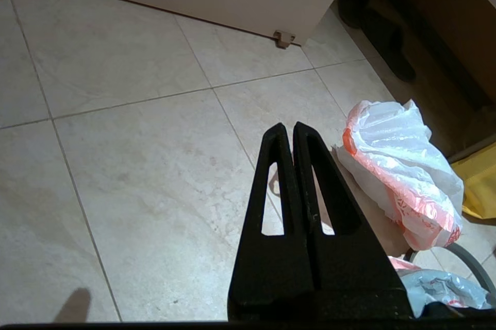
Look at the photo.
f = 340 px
Could you tell me how long the bag near (398, 167) is in the real world in inches? Use a full sentence.
Answer: Measured along its longest side, the bag near (398, 167) is about 11 inches.
